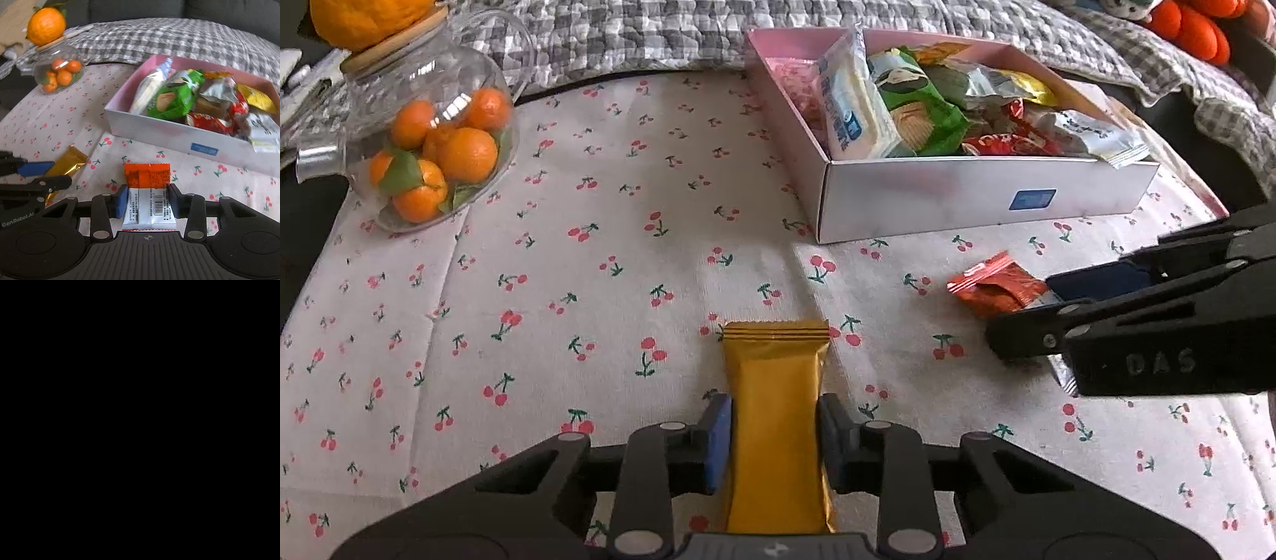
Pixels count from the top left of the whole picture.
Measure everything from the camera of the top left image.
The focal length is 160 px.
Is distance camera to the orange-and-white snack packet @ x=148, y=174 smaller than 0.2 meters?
yes
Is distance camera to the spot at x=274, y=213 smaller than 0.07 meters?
no
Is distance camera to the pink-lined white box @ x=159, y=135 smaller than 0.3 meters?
yes
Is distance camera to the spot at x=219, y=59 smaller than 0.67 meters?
yes
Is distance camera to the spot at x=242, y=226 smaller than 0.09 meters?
yes
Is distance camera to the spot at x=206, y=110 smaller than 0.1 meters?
no
